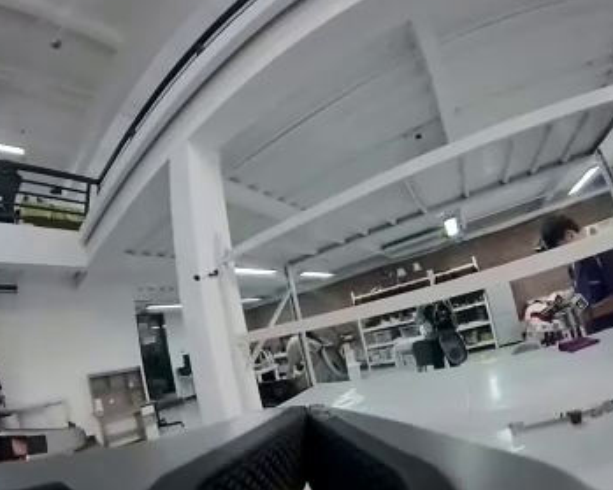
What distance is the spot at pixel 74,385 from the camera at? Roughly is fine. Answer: The camera is 2.85 m from the spot at pixel 74,385.
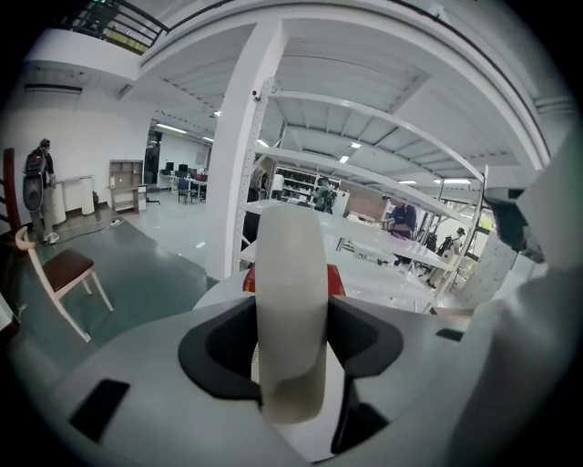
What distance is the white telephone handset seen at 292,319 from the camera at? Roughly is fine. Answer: The camera is 0.09 m from the white telephone handset seen at 292,319.
